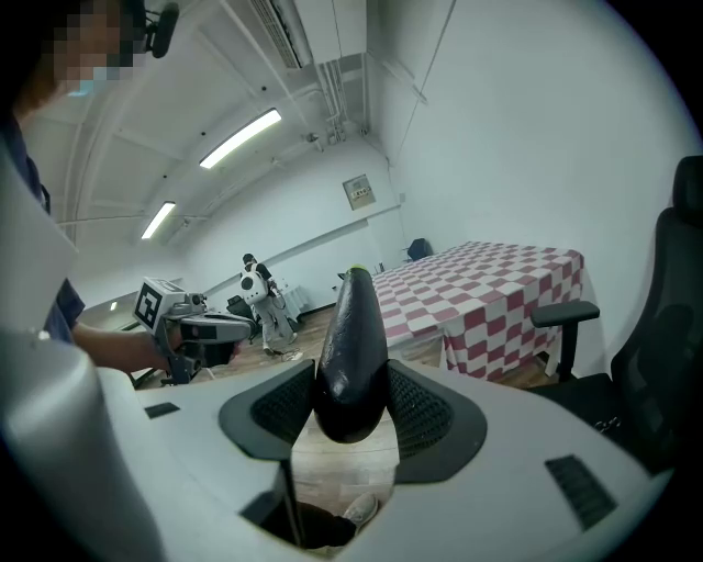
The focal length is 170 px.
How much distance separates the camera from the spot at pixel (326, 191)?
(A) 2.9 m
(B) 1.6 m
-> (A) 2.9 m
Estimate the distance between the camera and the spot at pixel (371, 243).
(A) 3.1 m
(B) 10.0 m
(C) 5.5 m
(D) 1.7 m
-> (A) 3.1 m
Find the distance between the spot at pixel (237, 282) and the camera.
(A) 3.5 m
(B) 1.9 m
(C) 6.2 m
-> (A) 3.5 m
